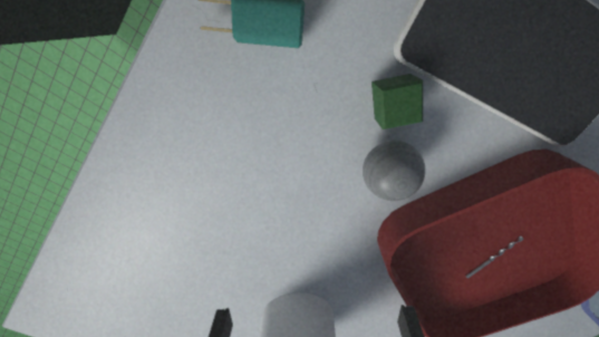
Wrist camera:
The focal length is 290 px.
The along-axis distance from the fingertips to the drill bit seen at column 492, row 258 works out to 11 cm.
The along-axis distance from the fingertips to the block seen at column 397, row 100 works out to 9 cm.
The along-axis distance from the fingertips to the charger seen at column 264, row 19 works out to 9 cm.
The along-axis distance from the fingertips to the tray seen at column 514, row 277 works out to 11 cm.
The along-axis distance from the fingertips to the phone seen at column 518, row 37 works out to 11 cm.
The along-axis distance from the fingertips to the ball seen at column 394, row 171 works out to 8 cm.
